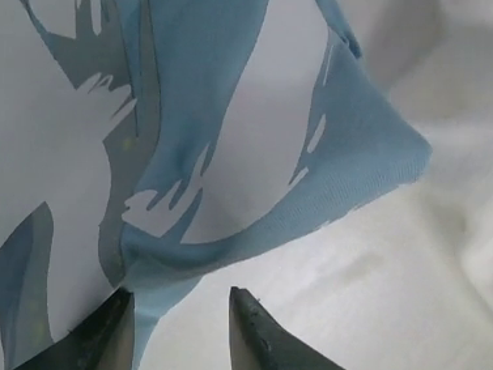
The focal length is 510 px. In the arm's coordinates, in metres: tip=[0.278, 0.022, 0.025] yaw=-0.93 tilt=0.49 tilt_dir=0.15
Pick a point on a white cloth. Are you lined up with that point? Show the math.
White cloth: at (459, 281)
Spot straight below the gripper: (174, 287)
Error right in the picture ≈ 0.115 m
Error up in the picture ≈ -0.021 m
Picture right, in the arm's axes = (cos(yaw), sin(yaw)) = (cos(-0.93), sin(-0.93)) = (0.598, -0.802)
Picture up, in the arm's axes = (-sin(yaw), cos(yaw)) = (0.802, 0.598)
Move = error right * picture right + error up * picture up = 0.115 * (0.598, -0.802) + (-0.021) * (0.802, 0.598) = (0.052, -0.105) m
Goal = tip + move = (0.278, 0.022) + (0.052, -0.105) = (0.330, -0.083) m
Distance to move = sqrt(0.052^2 + (-0.105)^2) = 0.117 m
Lined up (within 0.02 m)? 0.117 >= 0.02, so no
